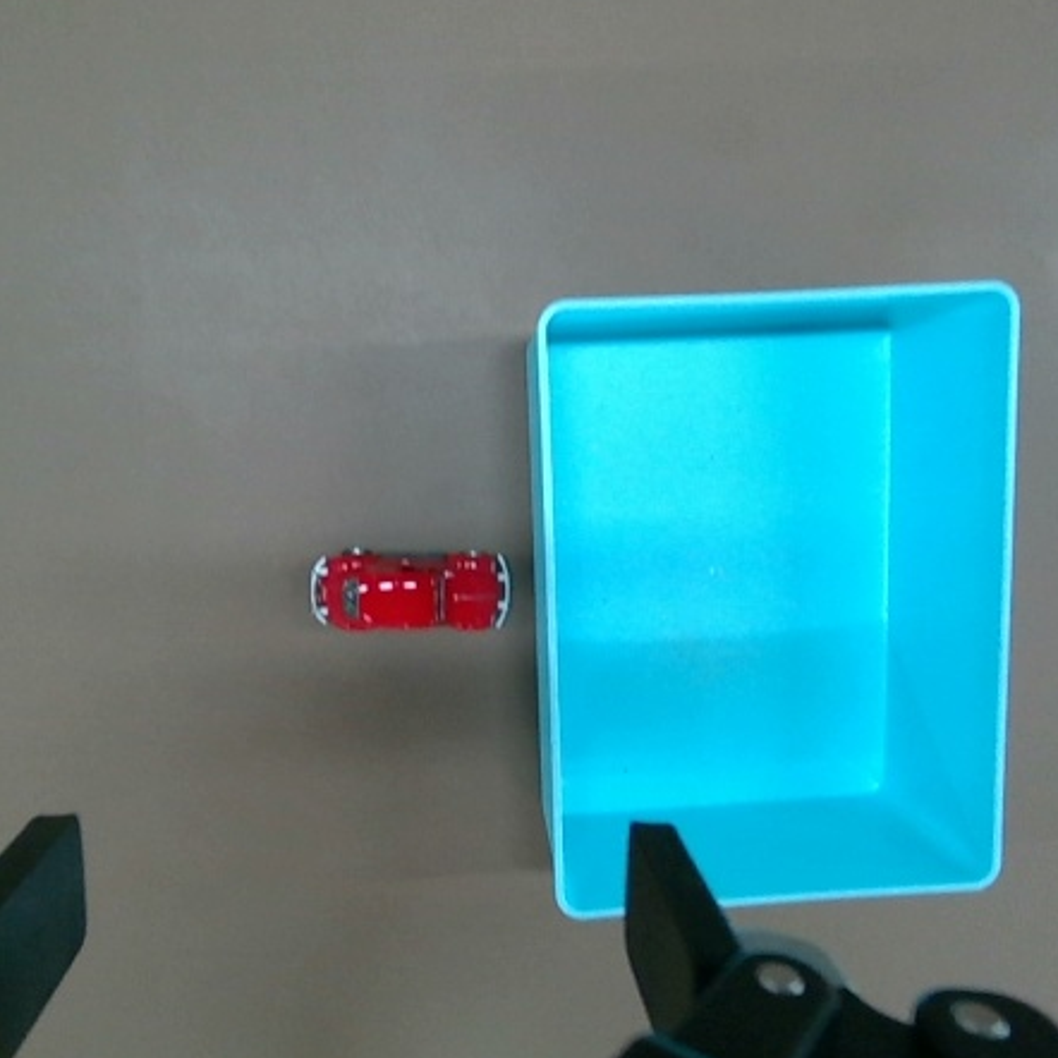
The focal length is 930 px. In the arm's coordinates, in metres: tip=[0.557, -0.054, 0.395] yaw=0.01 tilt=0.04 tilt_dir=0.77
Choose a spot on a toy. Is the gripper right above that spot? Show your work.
Toy: pixel (367, 590)
Going straight down, the gripper lands at: (383, 547)
Error right in the image ≈ -0.009 m
Error up in the image ≈ -0.019 m
Image right, in the arm's axes = (cos(yaw), sin(yaw)) = (cos(0.01), sin(0.01)) = (1.000, 0.010)
Image up, in the arm's axes = (-sin(yaw), cos(yaw)) = (-0.010, 1.000)
Move = error right × image right + error up × image up = -0.009 × (1.000, 0.010) + (-0.019) × (-0.010, 1.000) = (-0.009, -0.019) m
Target = tip + move = (0.557, -0.054) + (-0.009, -0.019) = (0.548, -0.073) m
Distance to move = √((-0.009)² + (-0.019)²) = 0.021 m
Lined up (within 0.02 m)? 0.021 ≥ 0.02, so no
